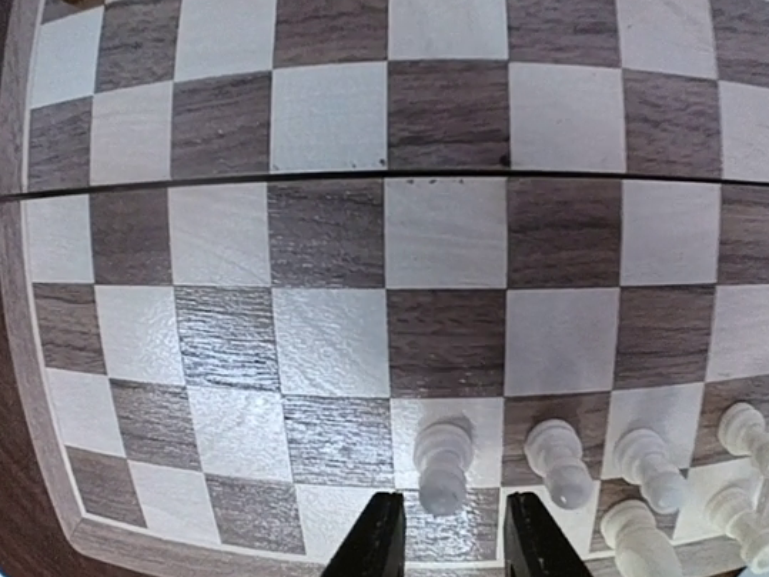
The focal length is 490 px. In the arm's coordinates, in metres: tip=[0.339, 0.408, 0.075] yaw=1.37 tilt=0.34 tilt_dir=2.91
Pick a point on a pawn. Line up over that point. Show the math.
Pawn: pixel (551, 443)
Where the gripper would land: (453, 475)
Error right in the image ≈ 0.026 m
Error up in the image ≈ 0.003 m
Image right, in the arm's axes = (cos(yaw), sin(yaw)) = (cos(1.37), sin(1.37)) = (0.199, 0.980)
Image up, in the arm's axes = (-sin(yaw), cos(yaw)) = (-0.980, 0.199)
Move = error right * image right + error up * image up = 0.026 * (0.199, 0.980) + 0.003 * (-0.980, 0.199) = (0.002, 0.026) m
Goal = tip + move = (0.339, 0.408) + (0.002, 0.026) = (0.341, 0.434) m
Length of the move = sqrt(0.002^2 + 0.026^2) = 0.026 m
Lined up before the move (within 0.02 m)? 0.026 >= 0.02, so no
